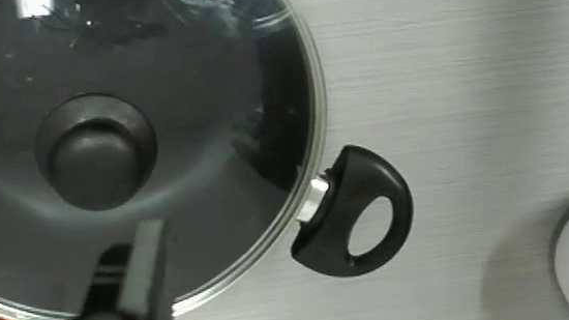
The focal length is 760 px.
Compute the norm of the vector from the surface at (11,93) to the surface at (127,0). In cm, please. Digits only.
7.4
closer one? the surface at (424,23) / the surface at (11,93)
surface at (11,93)
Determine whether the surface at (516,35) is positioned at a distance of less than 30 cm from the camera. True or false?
false
